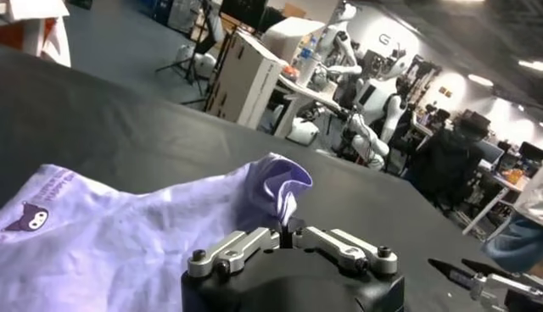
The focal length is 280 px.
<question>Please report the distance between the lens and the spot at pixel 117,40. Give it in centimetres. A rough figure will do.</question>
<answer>338cm</answer>
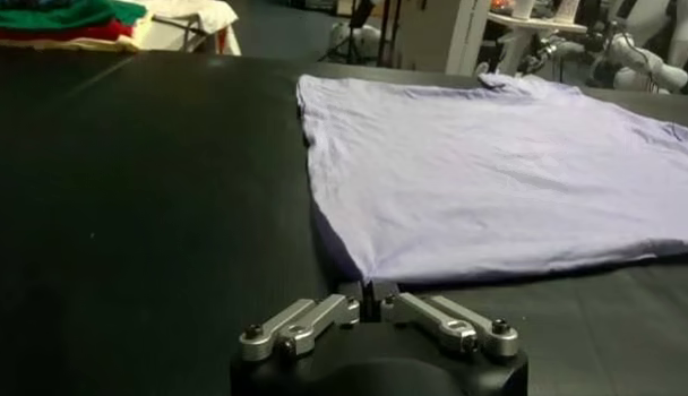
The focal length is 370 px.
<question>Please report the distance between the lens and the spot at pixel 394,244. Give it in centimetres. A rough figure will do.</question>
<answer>27cm</answer>
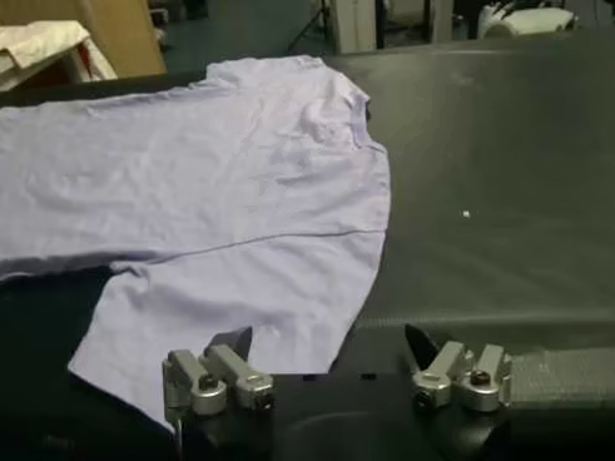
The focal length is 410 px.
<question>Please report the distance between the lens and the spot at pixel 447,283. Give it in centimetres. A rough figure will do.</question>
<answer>28cm</answer>
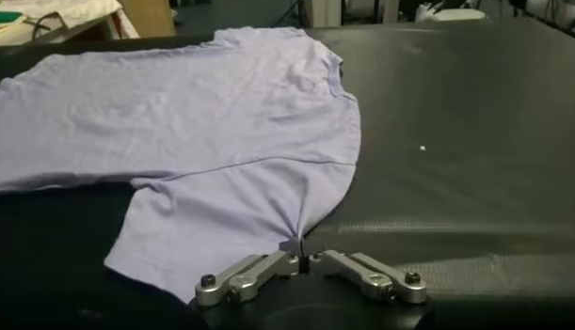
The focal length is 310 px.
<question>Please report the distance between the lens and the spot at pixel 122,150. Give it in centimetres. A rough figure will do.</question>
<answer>33cm</answer>
